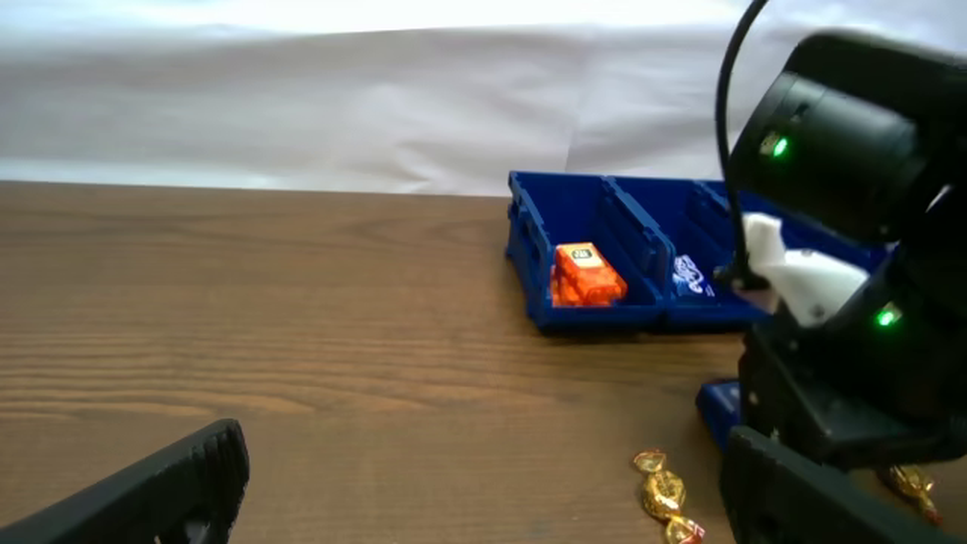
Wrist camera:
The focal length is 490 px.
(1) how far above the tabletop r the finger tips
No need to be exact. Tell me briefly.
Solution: I'd estimate 0.17 meters.
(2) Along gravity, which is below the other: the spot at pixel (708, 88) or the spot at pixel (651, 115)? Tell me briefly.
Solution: The spot at pixel (651, 115) is lower.
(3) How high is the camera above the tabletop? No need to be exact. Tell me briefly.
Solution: It's 0.25 meters up.
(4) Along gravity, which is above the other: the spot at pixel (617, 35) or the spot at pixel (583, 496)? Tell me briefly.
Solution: The spot at pixel (617, 35) is higher.
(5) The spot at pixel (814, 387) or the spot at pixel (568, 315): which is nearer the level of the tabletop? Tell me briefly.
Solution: It's the spot at pixel (568, 315).
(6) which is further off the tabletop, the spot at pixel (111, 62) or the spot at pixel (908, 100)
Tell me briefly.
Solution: The spot at pixel (908, 100) is higher.
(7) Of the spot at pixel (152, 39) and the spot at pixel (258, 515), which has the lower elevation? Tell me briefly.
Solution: The spot at pixel (258, 515) is lower.
